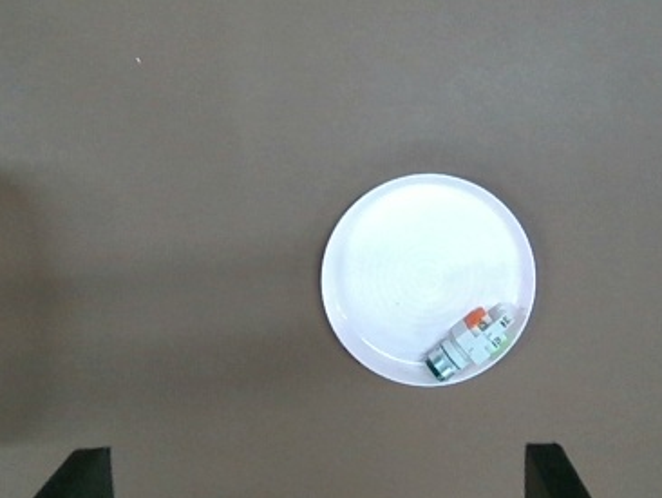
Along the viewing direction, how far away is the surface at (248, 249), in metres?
0.63 metres

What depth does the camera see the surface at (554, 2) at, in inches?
23 inches

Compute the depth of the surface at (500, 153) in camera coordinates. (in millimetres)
599 millimetres

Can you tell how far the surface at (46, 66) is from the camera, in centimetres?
62 centimetres

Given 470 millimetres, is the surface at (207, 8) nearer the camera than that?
No

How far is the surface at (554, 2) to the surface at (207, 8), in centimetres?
30 centimetres

